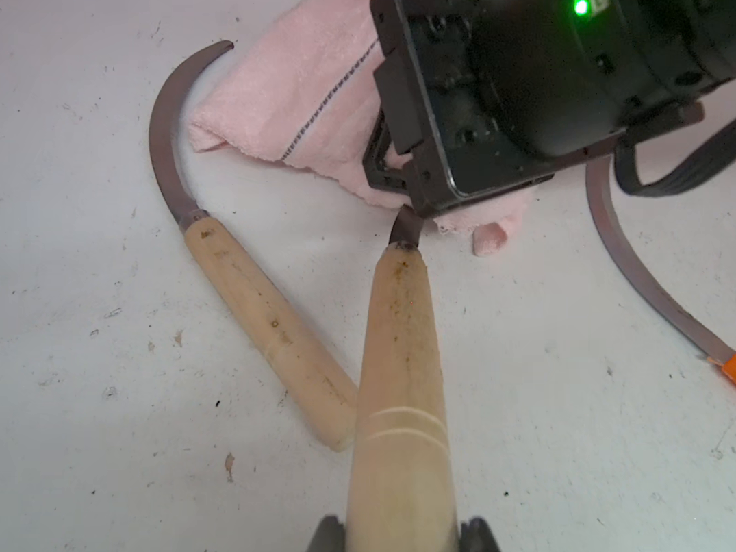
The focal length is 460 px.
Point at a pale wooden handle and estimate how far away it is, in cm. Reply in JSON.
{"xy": [320, 386], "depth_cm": 18.7}
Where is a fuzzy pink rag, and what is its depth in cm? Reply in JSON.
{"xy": [292, 107], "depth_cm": 24.3}
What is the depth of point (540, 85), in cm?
13.7
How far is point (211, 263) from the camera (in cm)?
21.9
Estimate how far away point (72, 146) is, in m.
0.272
